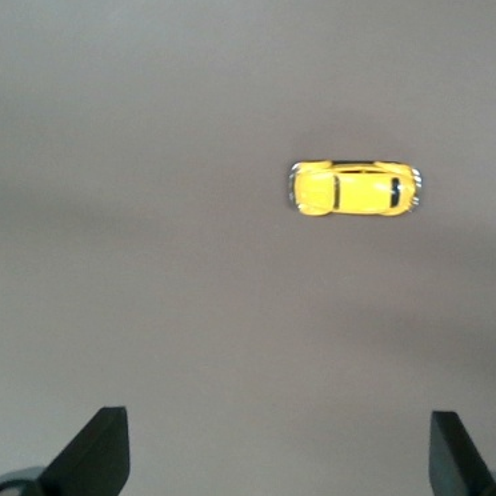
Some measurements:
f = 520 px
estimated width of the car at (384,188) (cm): 5
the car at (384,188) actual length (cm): 11
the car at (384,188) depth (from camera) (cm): 43
